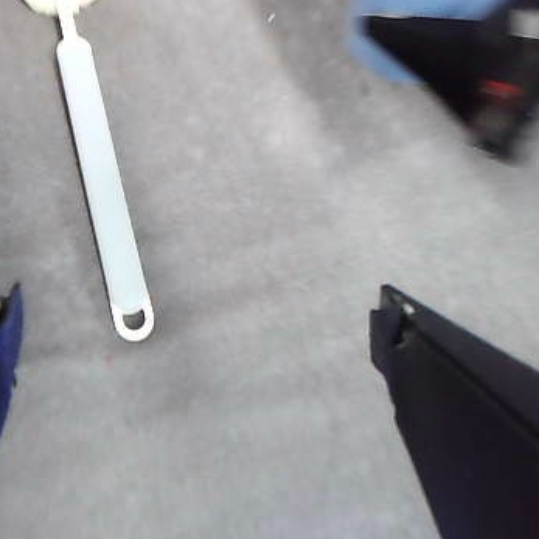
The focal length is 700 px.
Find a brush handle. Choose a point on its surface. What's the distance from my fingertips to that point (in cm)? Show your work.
Where the fingertips would meet: at (199, 311), depth ≈ 13.3 cm
Brush handle: at (86, 109), depth ≈ 37.2 cm
Forward = object depth − fingertip depth = 37.2 − 13.3 = 23.9 cm
Right of the fingertips ≈ -6.0 cm
Down from the fingertips ≈ -5.8 cm
Distance = √(forward² + right² + down²) = √(23.9² + (-6.0)² + (-5.8)²) = 25.3 cm
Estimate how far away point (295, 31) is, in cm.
47.5
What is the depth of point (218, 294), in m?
0.365
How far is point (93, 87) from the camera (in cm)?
38.0
